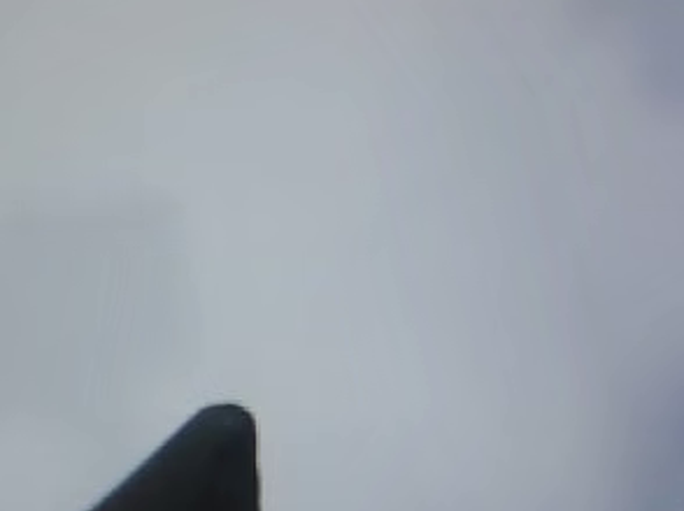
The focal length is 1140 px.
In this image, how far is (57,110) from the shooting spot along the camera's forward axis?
36.0cm

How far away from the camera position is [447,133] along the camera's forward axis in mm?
342

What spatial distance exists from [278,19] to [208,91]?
0.030 meters

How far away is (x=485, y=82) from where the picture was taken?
1.117 ft

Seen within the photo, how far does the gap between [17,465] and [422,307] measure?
0.423 feet

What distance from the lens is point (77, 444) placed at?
14.14 inches

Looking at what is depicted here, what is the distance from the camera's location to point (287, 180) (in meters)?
0.350

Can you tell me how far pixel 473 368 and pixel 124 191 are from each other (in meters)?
0.118

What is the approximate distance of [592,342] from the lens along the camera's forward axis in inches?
13.24

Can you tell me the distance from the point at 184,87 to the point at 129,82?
0.017 metres

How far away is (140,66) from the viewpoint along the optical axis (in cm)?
35.6

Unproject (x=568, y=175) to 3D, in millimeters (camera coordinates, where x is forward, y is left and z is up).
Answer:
(337, -68, 24)

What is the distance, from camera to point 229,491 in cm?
11.1

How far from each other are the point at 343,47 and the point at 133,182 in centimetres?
7.5

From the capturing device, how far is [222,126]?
1.156ft

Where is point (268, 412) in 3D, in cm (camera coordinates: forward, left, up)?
(35.1, 2.1, -4.7)

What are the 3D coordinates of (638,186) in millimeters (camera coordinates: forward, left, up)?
(334, -88, 20)

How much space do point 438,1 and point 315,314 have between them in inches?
4.01
